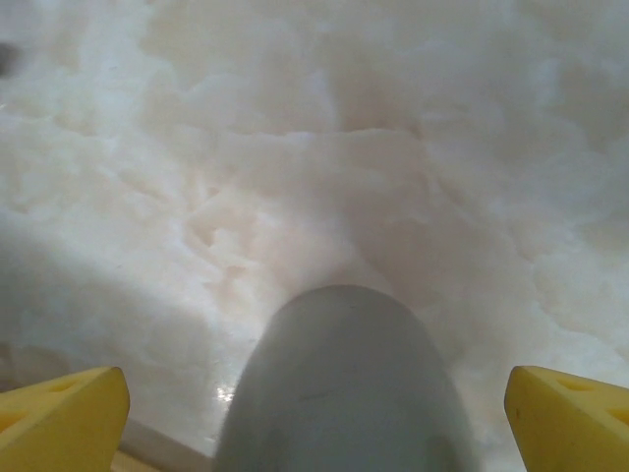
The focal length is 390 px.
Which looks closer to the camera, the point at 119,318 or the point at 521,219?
the point at 521,219

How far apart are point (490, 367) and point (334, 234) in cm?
8.8

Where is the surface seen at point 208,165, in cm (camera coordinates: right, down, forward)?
(-4.5, -3.1, 16.3)

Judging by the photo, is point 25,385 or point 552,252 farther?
point 25,385

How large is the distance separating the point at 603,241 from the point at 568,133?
46mm

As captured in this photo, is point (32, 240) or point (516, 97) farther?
point (32, 240)

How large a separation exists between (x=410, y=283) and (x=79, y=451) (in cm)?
12.5

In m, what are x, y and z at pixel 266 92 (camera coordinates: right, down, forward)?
(-0.020, -0.060, 0.158)

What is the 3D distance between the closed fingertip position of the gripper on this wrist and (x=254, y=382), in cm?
8.4

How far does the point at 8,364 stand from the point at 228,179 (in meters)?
0.14

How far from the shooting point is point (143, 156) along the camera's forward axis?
0.17m

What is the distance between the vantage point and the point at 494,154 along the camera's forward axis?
15.3cm

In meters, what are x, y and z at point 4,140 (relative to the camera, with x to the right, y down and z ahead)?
(-0.138, -0.044, 0.170)

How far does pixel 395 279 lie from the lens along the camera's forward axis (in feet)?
0.53

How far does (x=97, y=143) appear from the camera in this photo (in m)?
0.17

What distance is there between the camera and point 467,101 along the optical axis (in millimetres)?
152

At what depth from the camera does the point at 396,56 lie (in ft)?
0.50

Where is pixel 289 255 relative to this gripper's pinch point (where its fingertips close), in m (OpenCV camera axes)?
(-0.011, -0.029, 0.072)

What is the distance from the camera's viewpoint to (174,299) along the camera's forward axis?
17.2 centimetres

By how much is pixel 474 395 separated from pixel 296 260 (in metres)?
0.10

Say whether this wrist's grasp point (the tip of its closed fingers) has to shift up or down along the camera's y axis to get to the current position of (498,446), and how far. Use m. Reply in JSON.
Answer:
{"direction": "down", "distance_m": 0.055}

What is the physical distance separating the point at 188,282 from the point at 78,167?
0.07 meters

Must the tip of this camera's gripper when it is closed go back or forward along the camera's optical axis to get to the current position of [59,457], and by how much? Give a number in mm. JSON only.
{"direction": "back", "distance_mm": 23}

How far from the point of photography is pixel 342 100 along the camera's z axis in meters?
0.16

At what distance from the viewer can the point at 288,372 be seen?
0.516 feet
